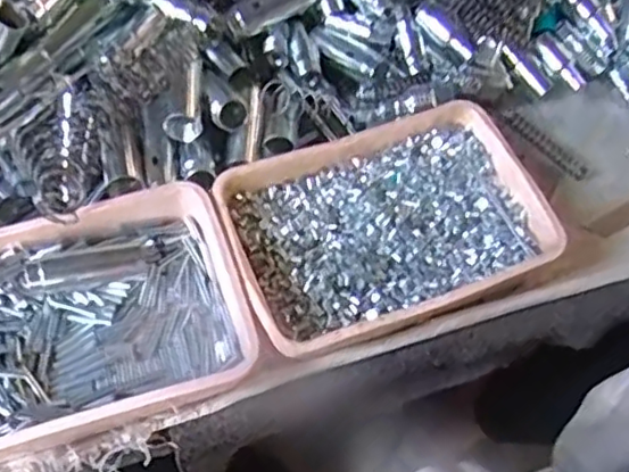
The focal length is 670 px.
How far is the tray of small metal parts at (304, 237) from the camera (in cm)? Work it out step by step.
Edges: (242, 279), (535, 181)
True span ≈ 20.4 cm
Span in the image = √((535 - 242)² + (279 - 181)²) = 309 px
Distance = focal length × true span / span in the image = 670 × 20.4 / 309 = 44.2 cm
